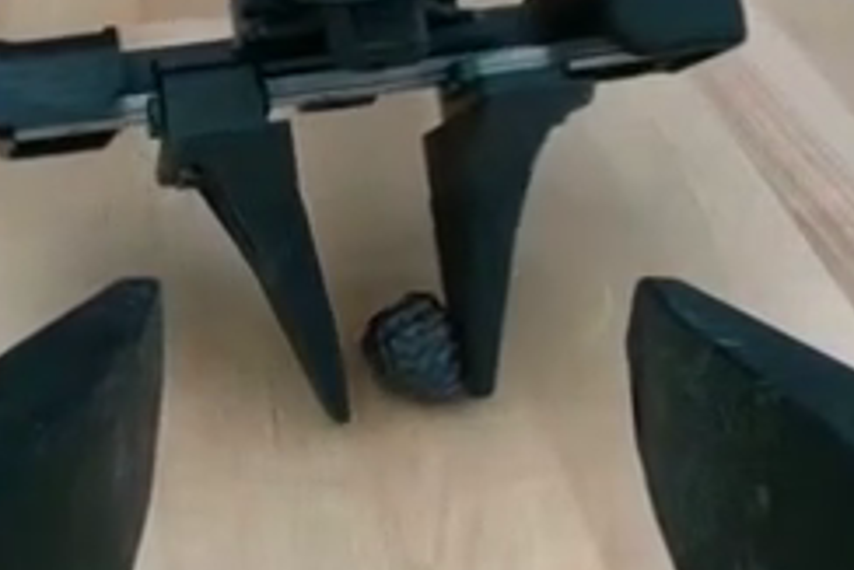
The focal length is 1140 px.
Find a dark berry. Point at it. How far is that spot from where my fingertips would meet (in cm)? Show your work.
Where the fingertips would meet: at (402, 339), depth ≈ 11.0 cm
Dark berry: at (414, 344), depth ≈ 27.8 cm
Ahead = object depth - fingertip depth = 27.8 - 11.0 = 16.8 cm
Right of the fingertips ≈ 1.9 cm
Down from the fingertips ≈ 3.1 cm
Total distance = √(ahead² + right² + down²) = √(16.8² + 1.9² + 3.1²) = 17.2 cm
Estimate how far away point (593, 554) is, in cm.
24.8
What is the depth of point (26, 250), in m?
0.32
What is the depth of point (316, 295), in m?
0.27
